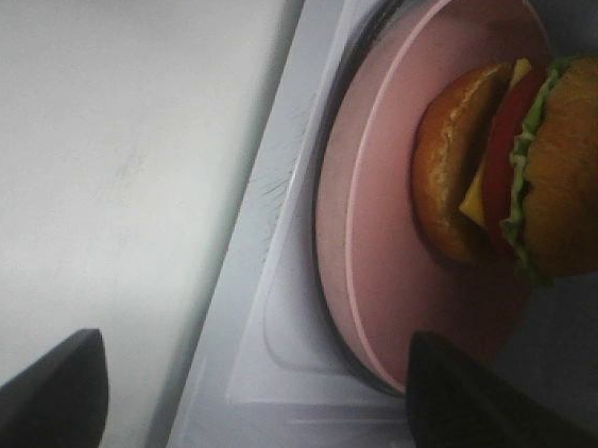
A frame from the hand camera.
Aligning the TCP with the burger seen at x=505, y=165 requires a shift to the right.
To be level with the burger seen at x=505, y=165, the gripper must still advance 0.134 m.
